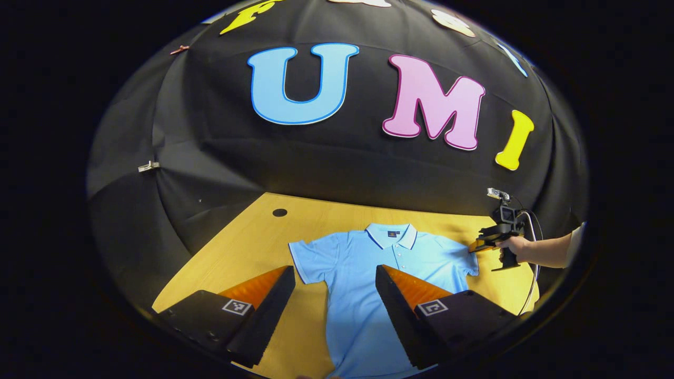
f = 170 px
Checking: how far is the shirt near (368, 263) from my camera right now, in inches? From where the picture was taken, the shirt near (368, 263) is about 14.6 inches away.
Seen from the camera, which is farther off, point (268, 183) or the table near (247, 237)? When point (268, 183) and the table near (247, 237) are compared by camera distance, the farther is point (268, 183).
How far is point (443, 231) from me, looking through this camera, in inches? The distance from the camera to point (443, 231) is 19.8 inches.
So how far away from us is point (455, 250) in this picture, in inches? The estimated depth of point (455, 250) from the camera is 16.0 inches.
